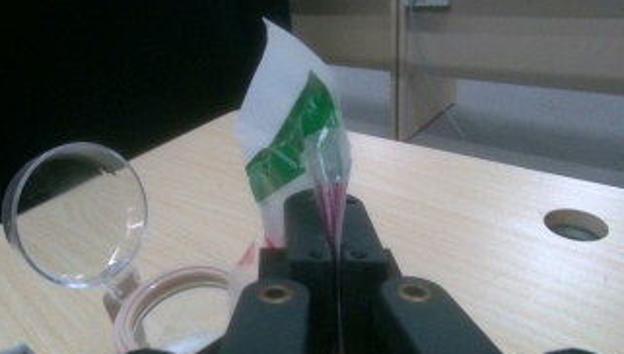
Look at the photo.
For the spot at pixel (450, 162) versus the jar seen at (172, 312), the deeper object is the spot at pixel (450, 162).
In the comparison between the spot at pixel (405, 146) and the spot at pixel (0, 269), the closer to the camera is the spot at pixel (0, 269).
Looking at the spot at pixel (422, 247) and the spot at pixel (547, 144), the one further back is the spot at pixel (547, 144).
Depth comparison of the spot at pixel (133, 6) and the spot at pixel (529, 0): the farther is the spot at pixel (529, 0).
In the real scene, the jar seen at (172, 312) and the spot at pixel (450, 162) are separated by 384 mm, point to point.
